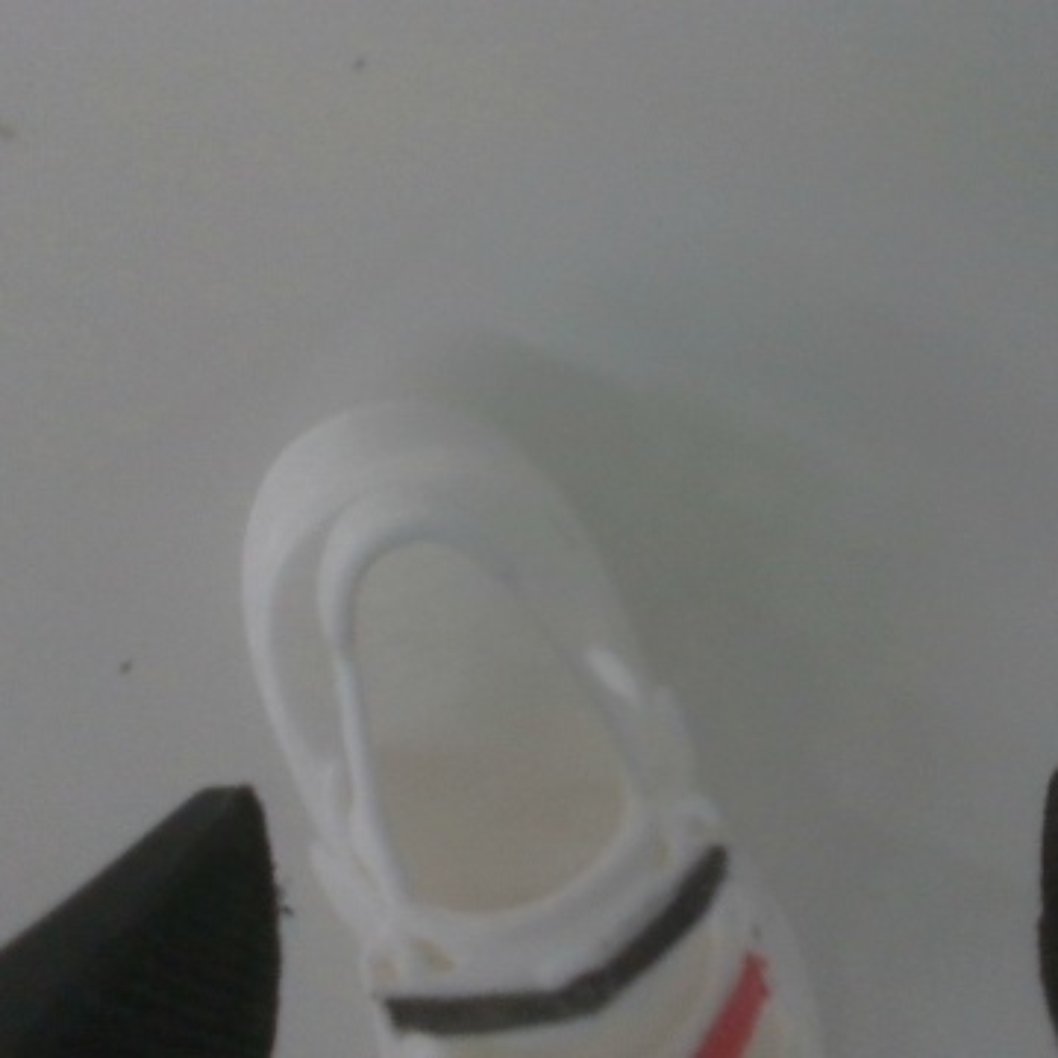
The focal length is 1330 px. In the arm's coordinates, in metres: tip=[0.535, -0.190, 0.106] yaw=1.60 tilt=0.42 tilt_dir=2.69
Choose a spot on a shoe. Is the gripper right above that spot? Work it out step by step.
Shoe: pixel (489, 768)
Spot straight below the gripper: (569, 728)
Offset right in the picture ≈ -0.012 m
Offset up in the picture ≈ -0.006 m
Picture right, in the arm's axes = (cos(yaw), sin(yaw)) = (cos(1.60), sin(1.60)) = (-0.029, 1.000)
Picture up, in the arm's axes = (-sin(yaw), cos(yaw)) = (-1.000, -0.029)
Move = offset right × picture right + offset up × picture up = -0.012 × (-0.029, 1.000) + (-0.006) × (-1.000, -0.029) = (0.006, -0.012) m
New position = tip + move = (0.535, -0.190) + (0.006, -0.012) = (0.541, -0.202) m
Distance to move = √(0.006² + (-0.012)²) = 0.013 m
Lined up (within 0.02 m)? 0.013 < 0.02, so yes
